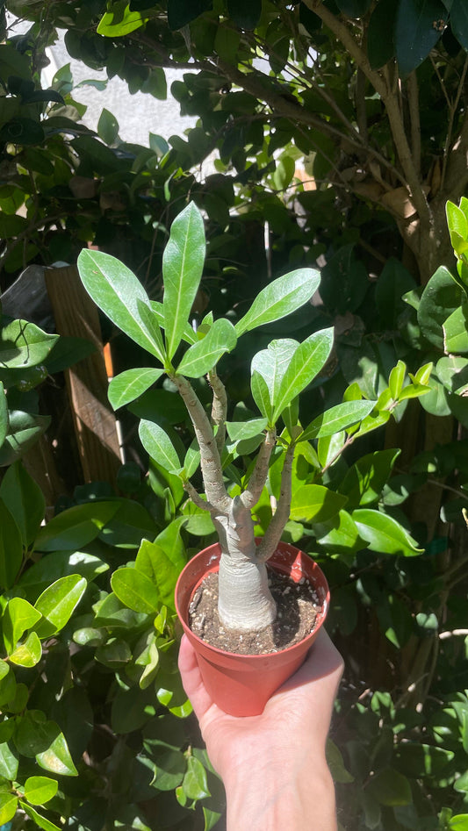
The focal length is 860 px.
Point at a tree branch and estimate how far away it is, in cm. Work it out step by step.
Pixel: (205, 447)
Edges: (182, 376), (224, 512)
Size in pixels = √((224 − 182)² + (512 − 376)²) = 142 px
Real size ≈ 9.1 cm
Distance = focal length × real size / size in pixels = 860 × 9.1 / 142 = 55.1 cm
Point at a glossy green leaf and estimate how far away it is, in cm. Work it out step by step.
Pixel: (182, 274)
Edges: (169, 360), (192, 202)
Size in pixels = √((192 − 169)² + (360 − 202)²) = 160 px
Real size ≈ 9.3 cm
Distance = focal length × real size / size in pixels = 860 × 9.3 / 160 = 50.0 cm
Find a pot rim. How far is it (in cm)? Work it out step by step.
Pixel: (208, 569)
Edges: (175, 599), (329, 603)
Size in pixels = √((329 − 175)² + (603 − 599)²) = 154 px
Real size ≈ 12.6 cm
Distance = focal length × real size / size in pixels = 860 × 12.6 / 154 = 70.4 cm
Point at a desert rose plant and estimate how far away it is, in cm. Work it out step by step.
Pixel: (215, 425)
Edges: (173, 225), (275, 614)
Size in pixels = √((275 − 173)² + (614 − 225)²) = 402 px
Real size ≈ 25.4 cm
Distance = focal length × real size / size in pixels = 860 × 25.4 / 402 = 54.3 cm
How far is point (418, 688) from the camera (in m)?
1.011
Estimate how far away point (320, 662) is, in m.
0.677
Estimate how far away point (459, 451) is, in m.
0.804
